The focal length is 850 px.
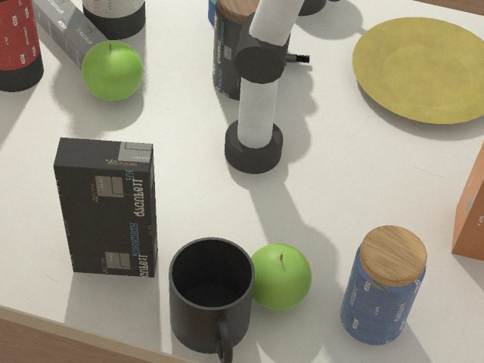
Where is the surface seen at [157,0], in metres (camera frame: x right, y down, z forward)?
(-0.125, -0.268, 1.254)

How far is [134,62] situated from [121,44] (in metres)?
0.029

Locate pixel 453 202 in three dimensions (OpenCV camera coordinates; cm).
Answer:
(26.0, 2.6, 104.3)

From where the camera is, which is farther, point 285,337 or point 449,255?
point 449,255

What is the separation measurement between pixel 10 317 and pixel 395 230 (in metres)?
0.428

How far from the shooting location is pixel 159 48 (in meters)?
1.189

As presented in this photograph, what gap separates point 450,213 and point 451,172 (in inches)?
2.65

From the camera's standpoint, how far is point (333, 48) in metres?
1.208

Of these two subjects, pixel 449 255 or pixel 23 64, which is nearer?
pixel 449 255

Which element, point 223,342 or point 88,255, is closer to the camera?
point 223,342

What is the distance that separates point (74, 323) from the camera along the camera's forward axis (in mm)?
911

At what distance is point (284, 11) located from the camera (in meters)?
0.866

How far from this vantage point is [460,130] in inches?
44.09

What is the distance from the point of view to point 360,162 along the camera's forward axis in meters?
1.075

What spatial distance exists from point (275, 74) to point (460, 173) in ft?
0.996

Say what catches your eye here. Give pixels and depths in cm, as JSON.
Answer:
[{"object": "box", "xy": [108, 206], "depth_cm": 85.1}, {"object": "plate", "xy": [423, 69], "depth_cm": 118.3}]

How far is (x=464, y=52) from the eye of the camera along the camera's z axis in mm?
1203

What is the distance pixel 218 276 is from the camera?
36.71 inches
